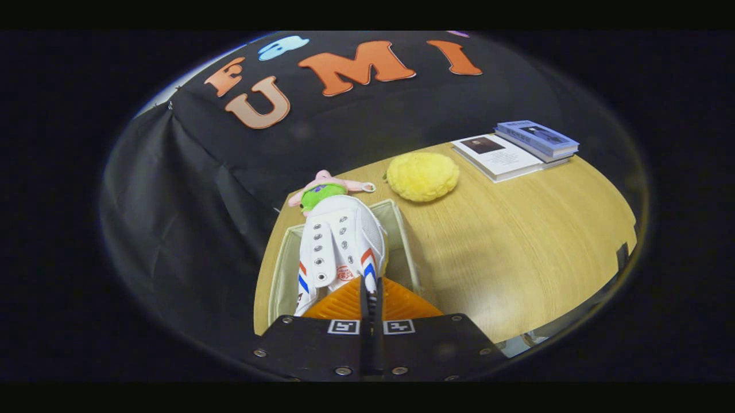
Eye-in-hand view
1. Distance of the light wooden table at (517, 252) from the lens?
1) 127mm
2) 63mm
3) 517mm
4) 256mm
4)
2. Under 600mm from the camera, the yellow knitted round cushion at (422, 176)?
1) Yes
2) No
1)
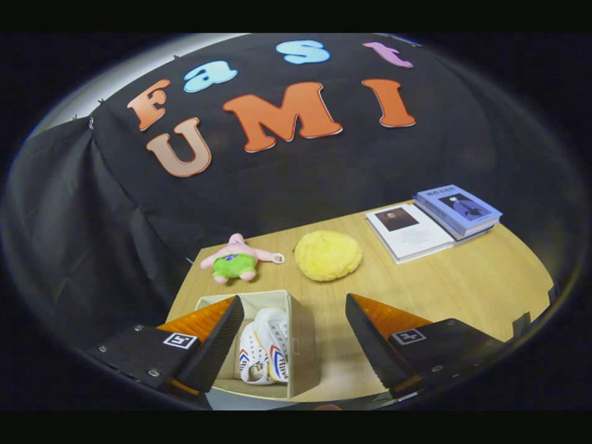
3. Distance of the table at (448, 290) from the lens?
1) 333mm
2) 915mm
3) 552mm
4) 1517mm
1)
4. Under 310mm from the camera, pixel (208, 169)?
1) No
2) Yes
1)
